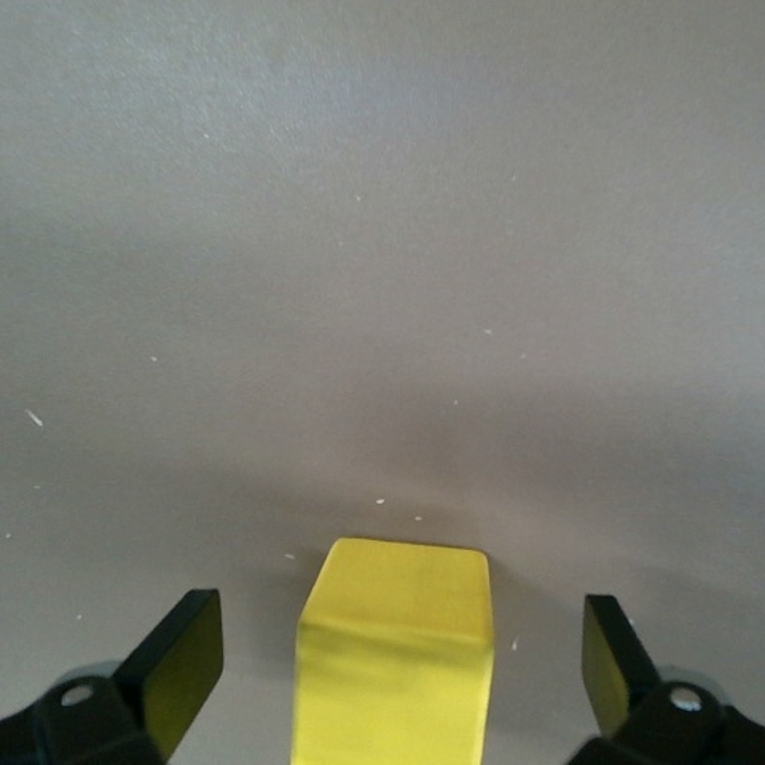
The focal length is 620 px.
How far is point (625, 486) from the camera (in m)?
0.192
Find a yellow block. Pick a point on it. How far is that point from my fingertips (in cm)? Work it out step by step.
Where the fingertips would meet: at (408, 609), depth ~ 16.4 cm
Yellow block: at (397, 625), depth ~ 15.3 cm
Forward = object depth - fingertip depth = 15.3 - 16.4 = -1.1 cm
Right of the fingertips ~ -0.2 cm
Down from the fingertips ~ 0.0 cm
Straight-line distance = sqrt(forward**2 + right**2 + down**2) = sqrt((-1.1)**2 + (-0.2)**2 + 0.0**2) = 1.1 cm
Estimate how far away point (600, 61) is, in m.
0.168
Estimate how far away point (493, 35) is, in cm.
16.7
